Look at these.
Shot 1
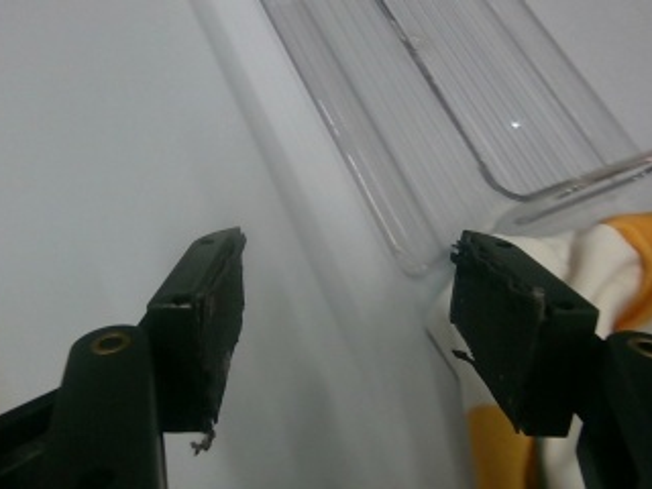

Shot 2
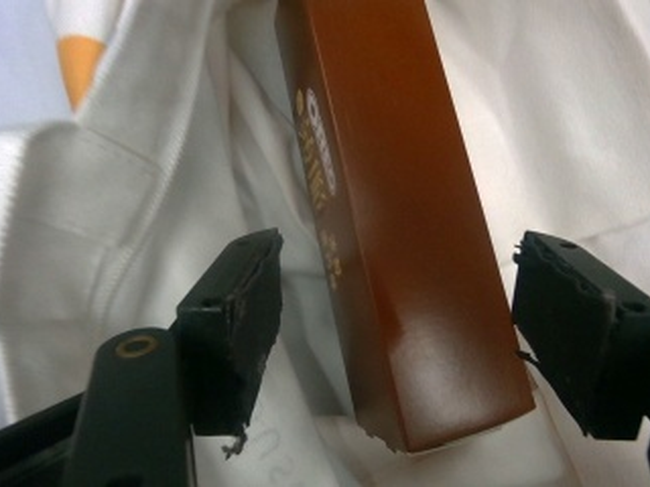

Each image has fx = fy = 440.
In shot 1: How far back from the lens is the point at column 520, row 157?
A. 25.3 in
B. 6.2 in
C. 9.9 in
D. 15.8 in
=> C.
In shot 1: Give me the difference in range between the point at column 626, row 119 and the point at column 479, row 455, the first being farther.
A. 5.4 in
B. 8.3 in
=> A.
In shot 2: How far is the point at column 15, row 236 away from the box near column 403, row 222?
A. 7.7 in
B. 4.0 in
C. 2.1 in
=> B.
